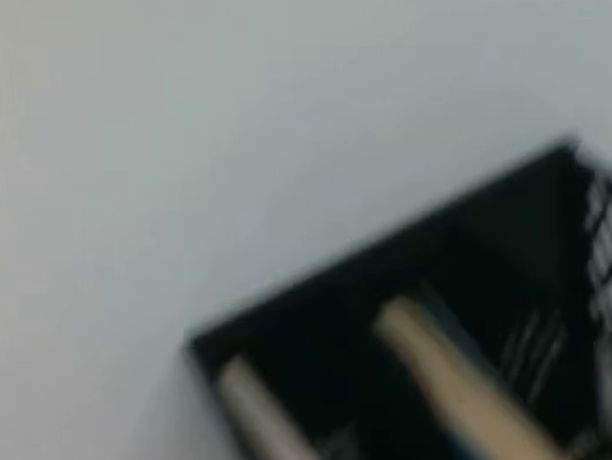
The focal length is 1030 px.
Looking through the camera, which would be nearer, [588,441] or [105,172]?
[105,172]

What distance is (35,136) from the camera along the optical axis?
0.467m

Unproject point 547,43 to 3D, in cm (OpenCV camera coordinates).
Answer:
(13.3, -10.3, 56.1)

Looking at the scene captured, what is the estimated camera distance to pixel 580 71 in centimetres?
58.3

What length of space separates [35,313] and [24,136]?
3.70 inches

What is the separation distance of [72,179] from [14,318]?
3.01 inches

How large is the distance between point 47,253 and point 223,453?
0.184 m

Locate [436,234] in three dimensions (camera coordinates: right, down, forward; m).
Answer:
(0.075, 0.003, 0.595)

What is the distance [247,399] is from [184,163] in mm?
133

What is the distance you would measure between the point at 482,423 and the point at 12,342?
233mm

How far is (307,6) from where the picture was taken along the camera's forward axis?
48.7cm

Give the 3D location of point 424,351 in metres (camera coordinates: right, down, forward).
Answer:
(0.064, 0.066, 0.562)

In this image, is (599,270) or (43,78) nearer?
(43,78)

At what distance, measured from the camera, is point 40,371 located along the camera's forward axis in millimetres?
531

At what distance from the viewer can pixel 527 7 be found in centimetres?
54.2

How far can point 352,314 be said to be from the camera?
593 millimetres

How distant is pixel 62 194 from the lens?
487 mm

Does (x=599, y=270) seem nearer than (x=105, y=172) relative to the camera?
No

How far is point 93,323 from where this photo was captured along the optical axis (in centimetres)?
53.0

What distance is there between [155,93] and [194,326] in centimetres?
14.0

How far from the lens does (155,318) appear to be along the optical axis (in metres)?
0.545
